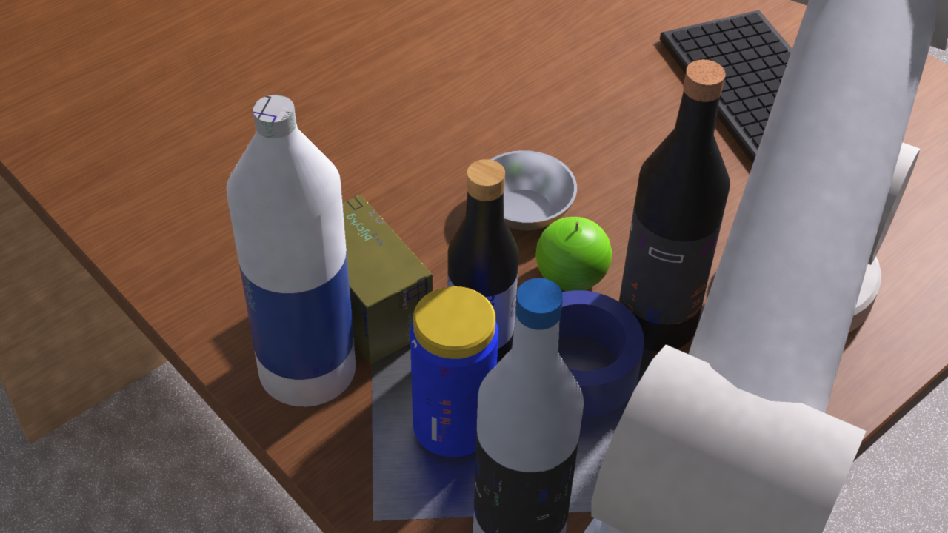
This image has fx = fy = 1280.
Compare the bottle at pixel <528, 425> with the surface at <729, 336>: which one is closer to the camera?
The surface at <729, 336>.
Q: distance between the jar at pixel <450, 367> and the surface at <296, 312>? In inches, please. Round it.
5 inches.
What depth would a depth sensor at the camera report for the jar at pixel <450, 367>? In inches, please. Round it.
39 inches.
